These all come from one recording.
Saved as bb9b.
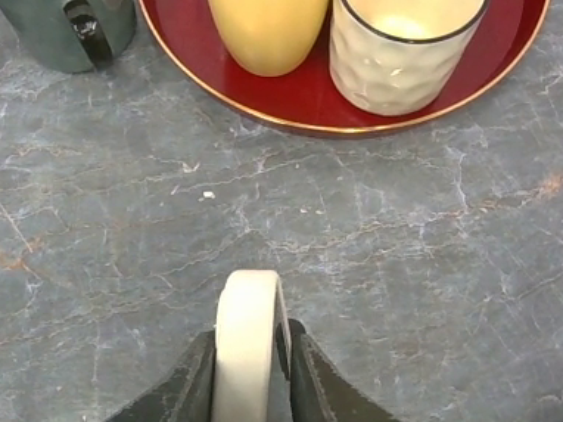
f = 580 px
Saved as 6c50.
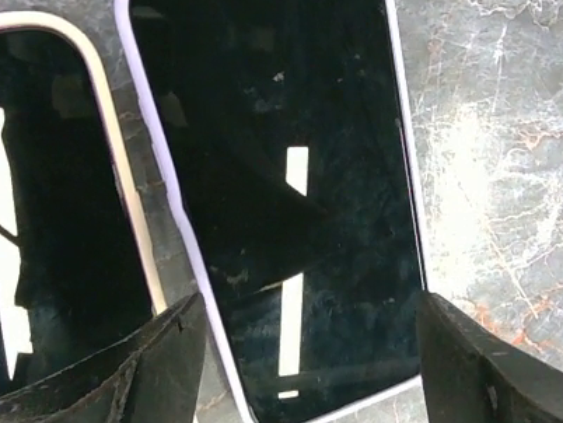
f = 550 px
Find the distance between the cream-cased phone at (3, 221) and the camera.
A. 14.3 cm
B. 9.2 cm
A.
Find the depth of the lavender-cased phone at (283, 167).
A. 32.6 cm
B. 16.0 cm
B.
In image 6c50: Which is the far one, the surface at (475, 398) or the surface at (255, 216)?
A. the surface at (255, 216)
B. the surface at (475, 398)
A.
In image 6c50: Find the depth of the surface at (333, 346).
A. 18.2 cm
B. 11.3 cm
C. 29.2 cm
A.
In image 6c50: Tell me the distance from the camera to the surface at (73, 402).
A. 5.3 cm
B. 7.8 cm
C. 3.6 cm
B.
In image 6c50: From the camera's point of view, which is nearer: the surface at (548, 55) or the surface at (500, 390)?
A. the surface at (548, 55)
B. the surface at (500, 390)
B.
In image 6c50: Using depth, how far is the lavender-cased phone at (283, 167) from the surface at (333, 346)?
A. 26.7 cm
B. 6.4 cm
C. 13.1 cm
B.
